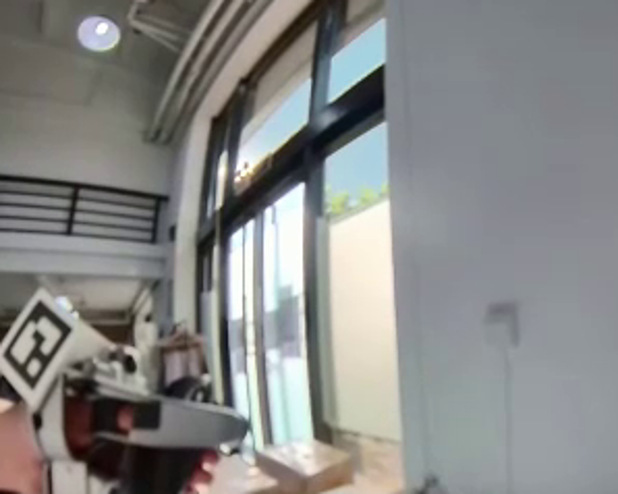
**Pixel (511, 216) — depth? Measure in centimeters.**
74.8 cm.

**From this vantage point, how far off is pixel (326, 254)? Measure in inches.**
79.1 in.

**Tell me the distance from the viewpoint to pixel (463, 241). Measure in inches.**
33.7 in.

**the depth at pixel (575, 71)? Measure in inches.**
26.5 in.

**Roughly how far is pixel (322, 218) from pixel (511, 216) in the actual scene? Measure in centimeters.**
142.5 cm.

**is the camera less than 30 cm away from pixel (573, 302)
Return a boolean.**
False

